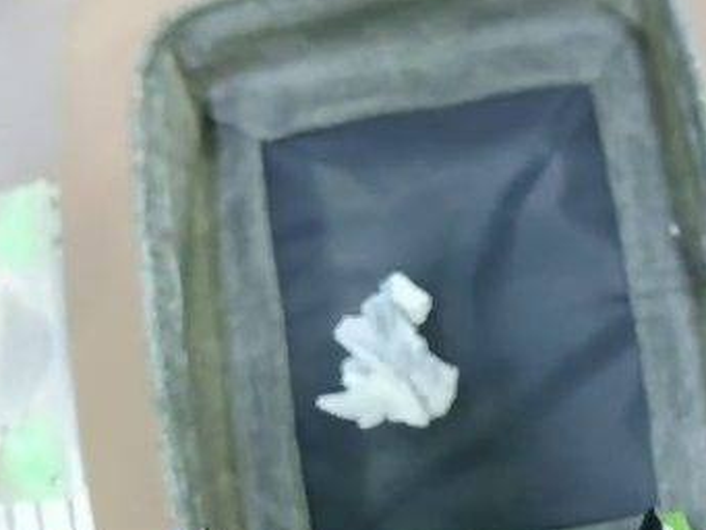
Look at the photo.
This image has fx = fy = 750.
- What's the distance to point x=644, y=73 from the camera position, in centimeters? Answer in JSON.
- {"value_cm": 32.3}
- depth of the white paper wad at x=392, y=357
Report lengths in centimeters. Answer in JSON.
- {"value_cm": 32.8}
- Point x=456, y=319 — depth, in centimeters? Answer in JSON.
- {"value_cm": 34.1}
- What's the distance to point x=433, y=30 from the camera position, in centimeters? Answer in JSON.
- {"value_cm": 34.8}
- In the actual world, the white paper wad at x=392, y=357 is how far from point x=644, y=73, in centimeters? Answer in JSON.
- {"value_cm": 17.4}
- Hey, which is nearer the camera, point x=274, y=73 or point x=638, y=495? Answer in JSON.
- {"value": "point x=638, y=495"}
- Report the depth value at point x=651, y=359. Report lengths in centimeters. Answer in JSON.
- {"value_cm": 31.7}
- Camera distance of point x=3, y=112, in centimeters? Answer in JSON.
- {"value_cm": 150.8}
